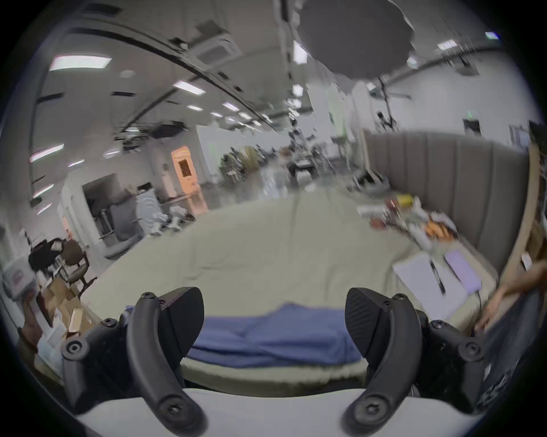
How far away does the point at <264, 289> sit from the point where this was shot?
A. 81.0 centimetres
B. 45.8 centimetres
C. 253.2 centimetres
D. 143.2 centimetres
B.
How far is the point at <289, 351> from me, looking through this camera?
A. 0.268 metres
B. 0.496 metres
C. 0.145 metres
A.
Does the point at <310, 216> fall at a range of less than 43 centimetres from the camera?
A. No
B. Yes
A.
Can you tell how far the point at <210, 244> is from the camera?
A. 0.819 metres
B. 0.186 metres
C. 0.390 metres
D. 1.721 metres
A.
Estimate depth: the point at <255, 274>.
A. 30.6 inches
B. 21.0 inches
B.
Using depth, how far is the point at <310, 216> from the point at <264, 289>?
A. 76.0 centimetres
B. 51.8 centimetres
B.
